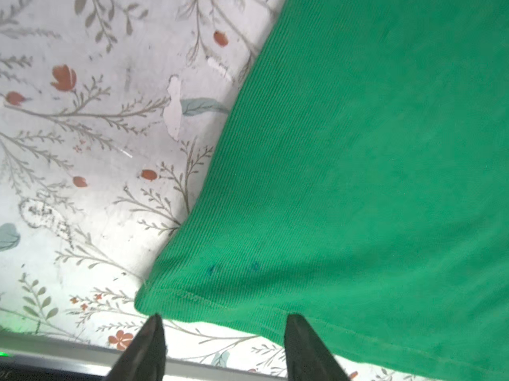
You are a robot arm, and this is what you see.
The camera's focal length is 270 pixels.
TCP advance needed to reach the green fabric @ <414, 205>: 9.0 cm.
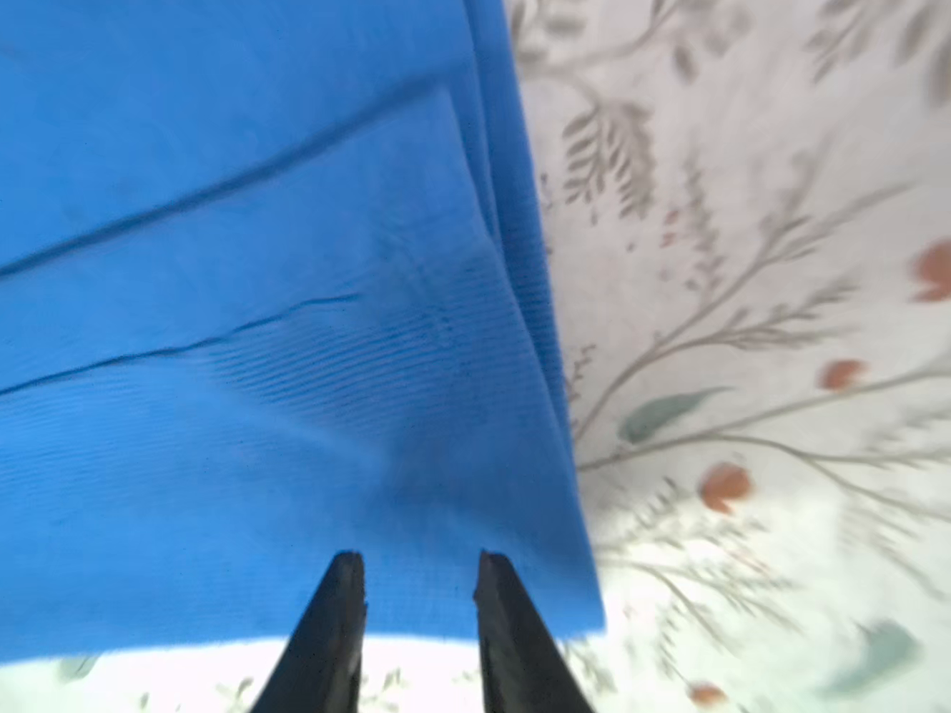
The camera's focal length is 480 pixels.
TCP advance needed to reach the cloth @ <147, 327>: 2.9 cm.
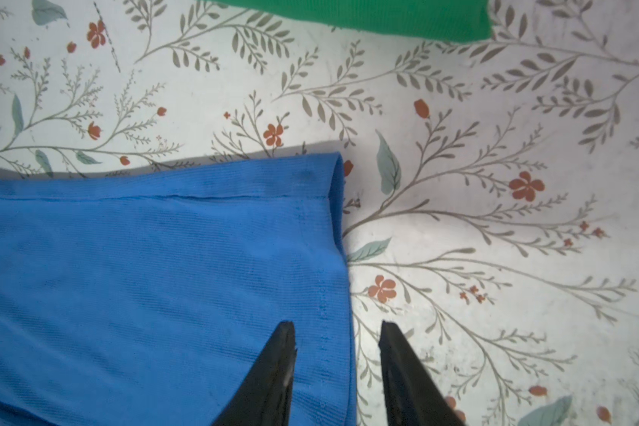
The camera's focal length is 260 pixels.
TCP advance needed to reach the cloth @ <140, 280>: 7.4 cm.
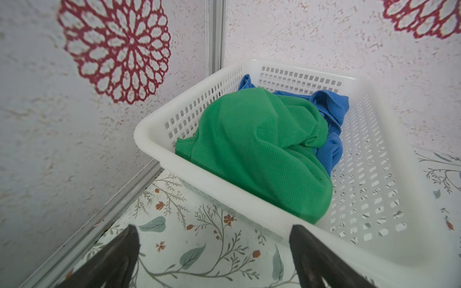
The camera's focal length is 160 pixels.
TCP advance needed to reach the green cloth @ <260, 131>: 9.8 cm.
